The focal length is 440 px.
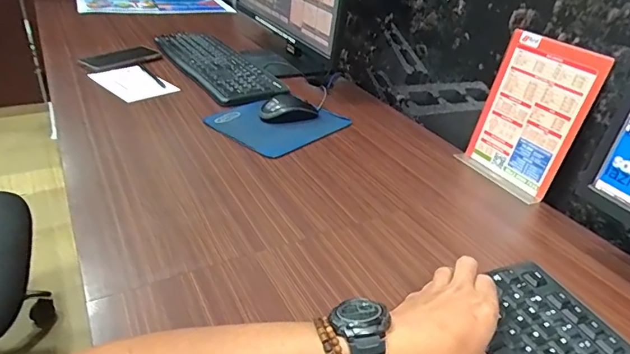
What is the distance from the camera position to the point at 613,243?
0.587 metres

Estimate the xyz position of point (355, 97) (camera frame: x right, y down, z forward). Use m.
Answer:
(0.093, -0.182, 1.005)

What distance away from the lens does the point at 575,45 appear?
0.589 metres

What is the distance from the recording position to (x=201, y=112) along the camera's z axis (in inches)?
35.73

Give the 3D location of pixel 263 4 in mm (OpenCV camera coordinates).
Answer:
(-133, -447, 1133)

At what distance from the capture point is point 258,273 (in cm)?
47.6

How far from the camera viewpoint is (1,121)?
7.909 ft

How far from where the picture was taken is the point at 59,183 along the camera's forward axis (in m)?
2.039

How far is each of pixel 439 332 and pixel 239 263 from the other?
0.763 ft

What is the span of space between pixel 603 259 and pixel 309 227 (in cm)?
36.7

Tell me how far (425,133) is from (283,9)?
1.554 ft

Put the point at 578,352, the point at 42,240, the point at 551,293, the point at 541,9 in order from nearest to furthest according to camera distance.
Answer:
the point at 578,352 → the point at 551,293 → the point at 541,9 → the point at 42,240

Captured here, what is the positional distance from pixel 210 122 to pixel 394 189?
34.0 centimetres

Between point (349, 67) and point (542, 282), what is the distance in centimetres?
72.2

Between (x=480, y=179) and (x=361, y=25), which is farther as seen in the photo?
(x=361, y=25)

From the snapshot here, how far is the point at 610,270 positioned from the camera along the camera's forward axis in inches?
20.84

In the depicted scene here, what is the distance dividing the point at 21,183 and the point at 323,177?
6.311ft

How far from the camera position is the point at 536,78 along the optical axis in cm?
63.5

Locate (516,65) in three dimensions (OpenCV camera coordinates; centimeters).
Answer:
(30.3, -16.8, 65.7)

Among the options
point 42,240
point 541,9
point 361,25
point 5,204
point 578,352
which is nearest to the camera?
point 578,352

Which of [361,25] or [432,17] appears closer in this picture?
[432,17]

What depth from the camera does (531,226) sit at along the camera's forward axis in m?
0.579
